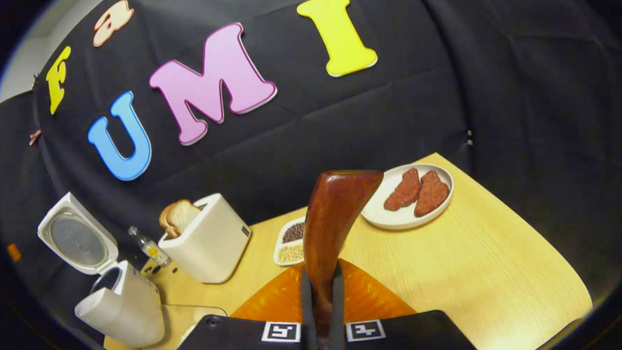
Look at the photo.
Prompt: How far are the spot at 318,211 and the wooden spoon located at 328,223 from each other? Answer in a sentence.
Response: The distance is about 0.8 centimeters.

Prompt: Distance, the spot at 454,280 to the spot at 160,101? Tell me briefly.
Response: ~87.6 centimeters

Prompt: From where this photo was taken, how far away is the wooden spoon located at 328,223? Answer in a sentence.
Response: I'd estimate 10.4 centimeters.

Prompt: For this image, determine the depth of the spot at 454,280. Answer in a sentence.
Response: That's 22.0 centimeters.

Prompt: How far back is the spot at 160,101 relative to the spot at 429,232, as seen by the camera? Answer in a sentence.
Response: It's 25.2 centimeters farther away.

